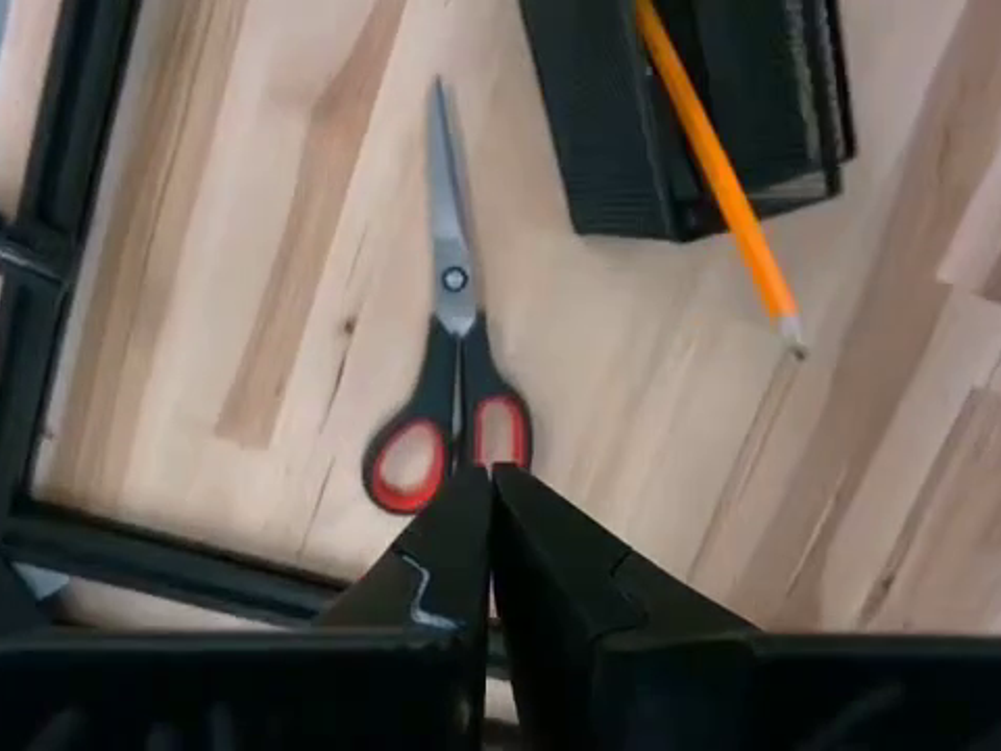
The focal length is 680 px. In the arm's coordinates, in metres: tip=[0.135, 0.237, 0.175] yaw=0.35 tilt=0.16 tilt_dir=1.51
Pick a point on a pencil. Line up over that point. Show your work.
Pencil: pixel (718, 190)
Going straight down, the gripper lands at: (438, 337)
Gap right in the picture ≈ 0.083 m
Gap up in the picture ≈ 0.056 m
Picture right, in the arm's axes = (cos(yaw), sin(yaw)) = (cos(0.35), sin(0.35)) = (0.939, 0.343)
Picture up, in the arm's axes = (-sin(yaw), cos(yaw)) = (-0.343, 0.939)
Move = gap right · picture right + gap up · picture up = 0.083 · (0.939, 0.343) + 0.056 · (-0.343, 0.939) = (0.059, 0.081) m
Target = tip + move = (0.135, 0.237) + (0.059, 0.081) = (0.194, 0.318) m
Length of the move = √(0.059² + 0.081²) = 0.100 m
Lined up to begin with (within 0.02 m)? 0.100 ≥ 0.02, so no
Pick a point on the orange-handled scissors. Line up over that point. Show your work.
Orange-handled scissors: pixel (455, 364)
Going straight down, the gripper lands at: (438, 337)
Gap right in the picture ≈ 0.007 m
Gap up in the picture ≈ -0.012 m
Picture right, in the arm's axes = (cos(yaw), sin(yaw)) = (cos(0.35), sin(0.35)) = (0.939, 0.343)
Picture up, in the arm's axes = (-sin(yaw), cos(yaw)) = (-0.343, 0.939)
Move = gap right · picture right + gap up · picture up = 0.007 · (0.939, 0.343) + (-0.012) · (-0.343, 0.939) = (0.011, -0.009) m
Target = tip + move = (0.135, 0.237) + (0.011, -0.009) = (0.146, 0.228) m
Length of the move = √(0.011² + (-0.009)²) = 0.014 m
Lined up to begin with (within 0.02 m)? 0.014 < 0.02, so yes
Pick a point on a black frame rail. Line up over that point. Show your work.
Black frame rail: pixel (82, 151)
Going straight down, the gripper lands at: (438, 337)
Gap right in the picture ≈ -0.133 m
Gap up in the picture ≈ 0.074 m
Picture right, in the arm's axes = (cos(yaw), sin(yaw)) = (cos(0.35), sin(0.35)) = (0.939, 0.343)
Picture up, in the arm's axes = (-sin(yaw), cos(yaw)) = (-0.343, 0.939)
Move = gap right · picture right + gap up · picture up = -0.133 · (0.939, 0.343) + 0.074 · (-0.343, 0.939) = (-0.150, 0.024) m
Target = tip + move = (0.135, 0.237) + (-0.150, 0.024) = (-0.015, 0.261) m
Length of the move = √((-0.150)² + 0.024²) = 0.152 m
Lined up to begin with (within 0.02 m)? 0.152 ≥ 0.02, so no
